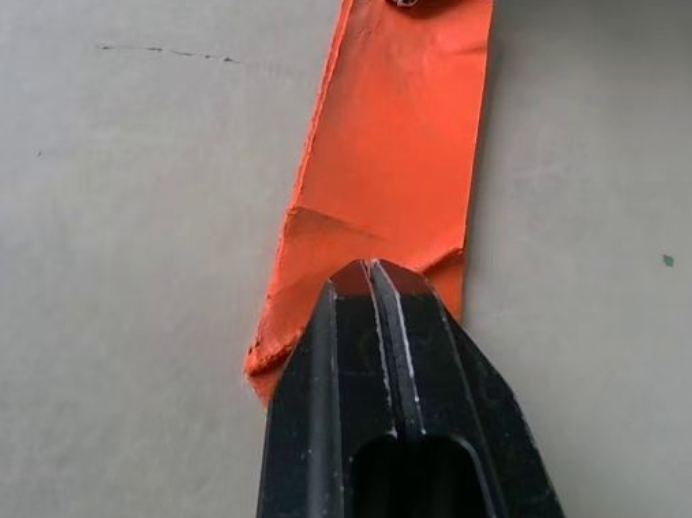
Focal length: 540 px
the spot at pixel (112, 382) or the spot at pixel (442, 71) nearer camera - the spot at pixel (112, 382)
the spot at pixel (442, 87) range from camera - 5 inches
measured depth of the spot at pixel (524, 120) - 5 inches
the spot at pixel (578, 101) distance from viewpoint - 5 inches
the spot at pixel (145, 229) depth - 4 inches
